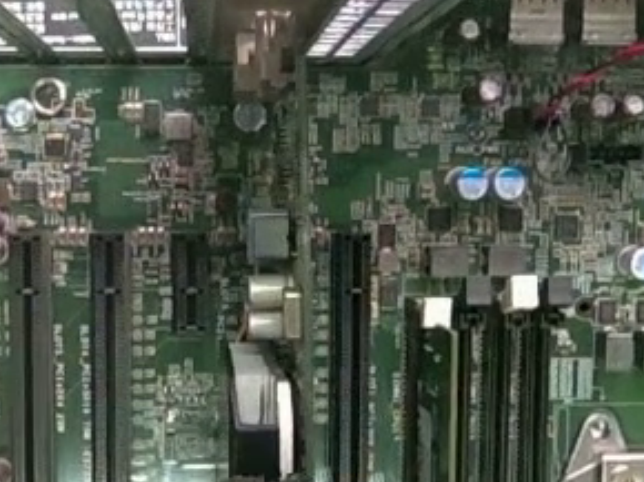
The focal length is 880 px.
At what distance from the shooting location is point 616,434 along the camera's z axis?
0.789 feet

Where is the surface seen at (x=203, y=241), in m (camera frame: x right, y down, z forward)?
(-0.031, 0.000, 0.223)

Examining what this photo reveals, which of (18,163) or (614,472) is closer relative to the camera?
(18,163)

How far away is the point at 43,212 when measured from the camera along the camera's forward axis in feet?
0.714

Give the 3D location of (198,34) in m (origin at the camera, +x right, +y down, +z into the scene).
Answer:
(-0.027, -0.045, 0.188)

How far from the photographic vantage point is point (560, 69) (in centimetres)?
23.2

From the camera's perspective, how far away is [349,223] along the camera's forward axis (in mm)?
229

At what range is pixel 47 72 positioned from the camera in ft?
0.710

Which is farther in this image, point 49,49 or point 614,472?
point 614,472

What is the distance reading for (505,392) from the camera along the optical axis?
233mm

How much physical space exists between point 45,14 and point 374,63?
0.091 m

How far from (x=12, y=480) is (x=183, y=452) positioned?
4.5 centimetres

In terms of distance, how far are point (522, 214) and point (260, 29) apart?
0.099 m

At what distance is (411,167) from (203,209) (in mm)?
55

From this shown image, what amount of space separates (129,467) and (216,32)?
0.374 ft

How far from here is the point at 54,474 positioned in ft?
0.723

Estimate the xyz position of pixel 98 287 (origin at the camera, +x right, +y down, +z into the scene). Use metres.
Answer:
(-0.057, 0.012, 0.220)

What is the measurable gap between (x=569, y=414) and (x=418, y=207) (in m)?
0.068

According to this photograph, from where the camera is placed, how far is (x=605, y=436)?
0.241m

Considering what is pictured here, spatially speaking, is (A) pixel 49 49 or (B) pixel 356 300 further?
(B) pixel 356 300

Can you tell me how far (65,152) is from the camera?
8.57 inches
